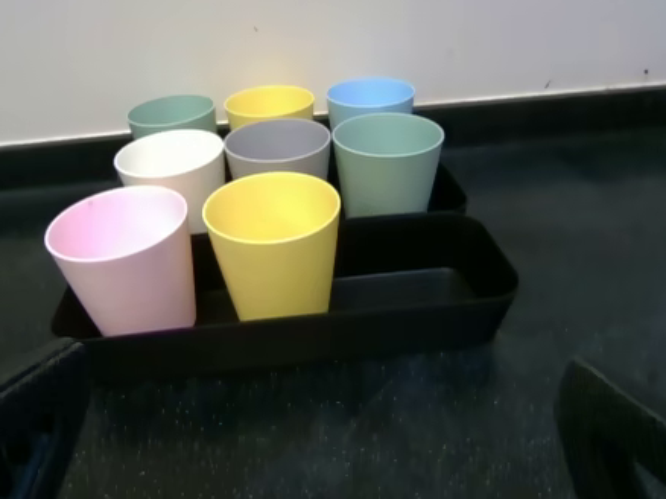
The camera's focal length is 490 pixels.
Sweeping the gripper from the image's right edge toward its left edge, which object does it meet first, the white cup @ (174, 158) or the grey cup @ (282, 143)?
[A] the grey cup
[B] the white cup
[A]
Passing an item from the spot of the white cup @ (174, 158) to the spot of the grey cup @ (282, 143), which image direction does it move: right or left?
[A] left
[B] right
[B]
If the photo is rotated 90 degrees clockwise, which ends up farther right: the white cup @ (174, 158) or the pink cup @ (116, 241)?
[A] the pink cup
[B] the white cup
[B]
